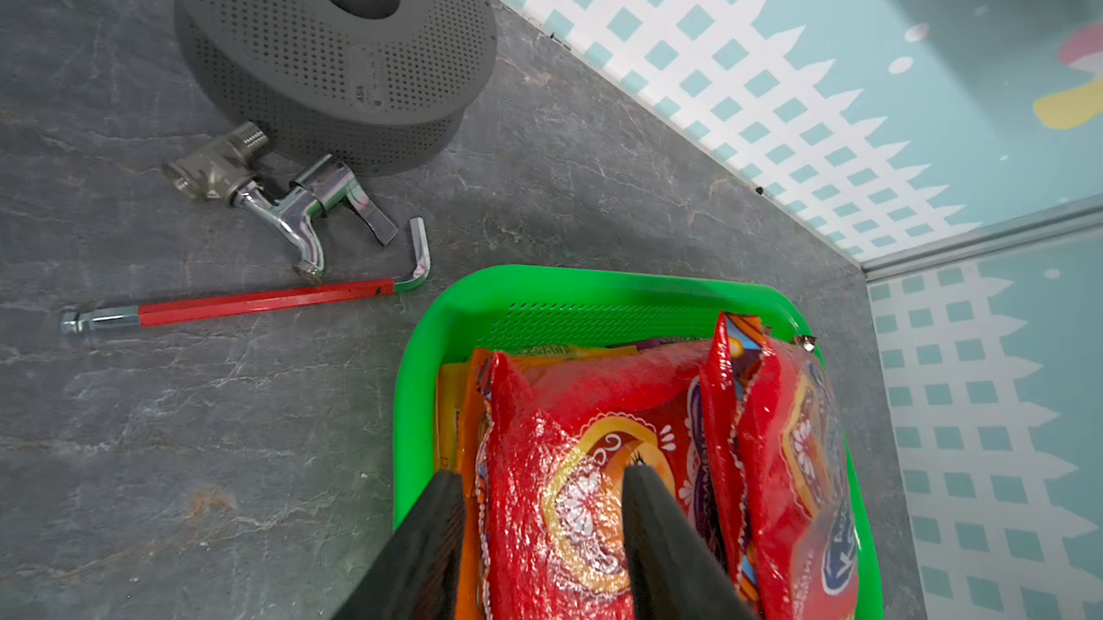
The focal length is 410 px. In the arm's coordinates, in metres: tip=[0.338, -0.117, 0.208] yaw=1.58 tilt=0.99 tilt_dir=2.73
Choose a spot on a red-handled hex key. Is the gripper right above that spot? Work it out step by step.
Red-handled hex key: pixel (157, 314)
Spot straight below the gripper: (409, 474)
Gap right in the picture: about -0.115 m
Gap up in the picture: about 0.070 m
Picture right, in the arm's axes = (cos(yaw), sin(yaw)) = (cos(1.58), sin(1.58)) = (-0.009, 1.000)
Picture up, in the arm's axes = (-sin(yaw), cos(yaw)) = (-1.000, -0.009)
Move = gap right * picture right + gap up * picture up = -0.115 * (-0.009, 1.000) + 0.070 * (-1.000, -0.009) = (-0.069, -0.116) m
Target = tip + move = (0.338, -0.117) + (-0.069, -0.116) = (0.269, -0.233) m
Distance to move = sqrt((-0.069)^2 + (-0.116)^2) = 0.135 m
Lined up (within 0.02 m)? 0.135 >= 0.02, so no
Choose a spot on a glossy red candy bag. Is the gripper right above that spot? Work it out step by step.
Glossy red candy bag: pixel (582, 419)
Spot straight below the gripper: (409, 474)
Gap right in the picture: about 0.064 m
Gap up in the picture: about 0.021 m
Picture right, in the arm's axes = (cos(yaw), sin(yaw)) = (cos(1.58), sin(1.58)) = (-0.009, 1.000)
Picture up, in the arm's axes = (-sin(yaw), cos(yaw)) = (-1.000, -0.009)
Move = gap right * picture right + gap up * picture up = 0.064 * (-0.009, 1.000) + 0.021 * (-1.000, -0.009) = (-0.022, 0.064) m
Target = tip + move = (0.338, -0.117) + (-0.022, 0.064) = (0.316, -0.053) m
Distance to move = sqrt((-0.022)^2 + 0.064^2) = 0.068 m
Lined up (within 0.02 m)? 0.068 >= 0.02, so no
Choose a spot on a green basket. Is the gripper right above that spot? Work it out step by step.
Green basket: pixel (517, 306)
Spot straight below the gripper: (409, 474)
Gap right in the picture: about 0.056 m
Gap up in the picture: about 0.081 m
Picture right, in the arm's axes = (cos(yaw), sin(yaw)) = (cos(1.58), sin(1.58)) = (-0.009, 1.000)
Picture up, in the arm's axes = (-sin(yaw), cos(yaw)) = (-1.000, -0.009)
Move = gap right * picture right + gap up * picture up = 0.056 * (-0.009, 1.000) + 0.081 * (-1.000, -0.009) = (-0.082, 0.055) m
Target = tip + move = (0.338, -0.117) + (-0.082, 0.055) = (0.256, -0.062) m
Distance to move = sqrt((-0.082)^2 + 0.055^2) = 0.099 m
Lined up (within 0.02 m)? 0.099 >= 0.02, so no
